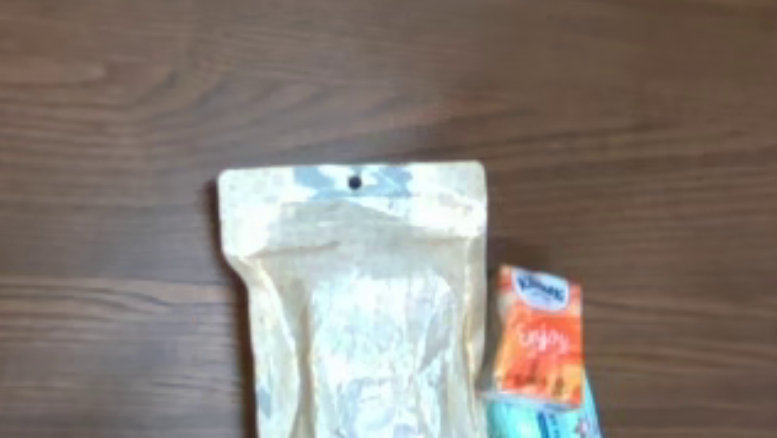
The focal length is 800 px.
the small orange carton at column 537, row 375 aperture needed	4.6 centimeters.
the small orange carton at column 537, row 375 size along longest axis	7.2 centimeters.
